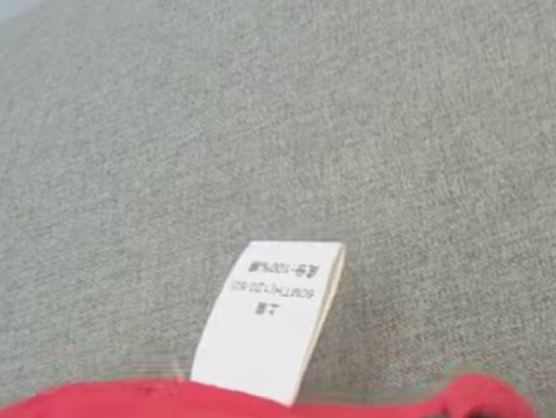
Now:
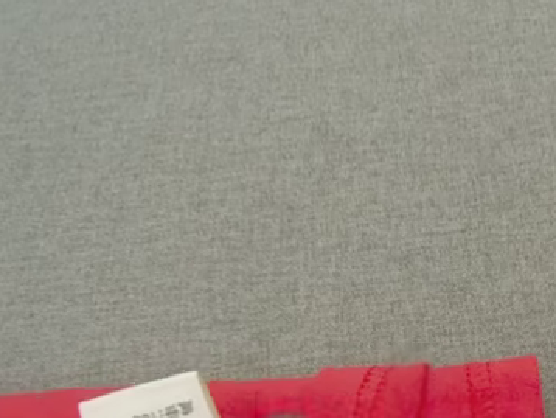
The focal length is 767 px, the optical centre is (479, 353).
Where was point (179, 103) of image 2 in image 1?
[179, 275]
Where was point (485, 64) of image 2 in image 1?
out of view
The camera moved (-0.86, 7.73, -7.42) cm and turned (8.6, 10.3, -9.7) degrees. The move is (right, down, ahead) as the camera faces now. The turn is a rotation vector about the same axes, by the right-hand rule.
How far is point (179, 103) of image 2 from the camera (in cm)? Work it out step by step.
Same point in image 1: (179, 275)
Lens distortion: small
With the camera's turn undone = (179, 275) rotated by (-8.6, -10.3, 9.7) degrees = (20, 323)
Disparity in y = 323 - 103 = 220 px
Pixels from centre = 323 - 353 = -30 px
Depth = (focal length * move down - pixels from centre * move ahead) / disparity = (767 * 7.73 - (-30) * (-7.42)) / 220 = (5928.91 - 222.6) / 220 = 5706.31 / 220 = 25.9 cm
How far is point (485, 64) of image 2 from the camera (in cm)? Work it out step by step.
Same point in image 1: out of view, so can't triangulate
Estimated depth ≈ 25.1 cm
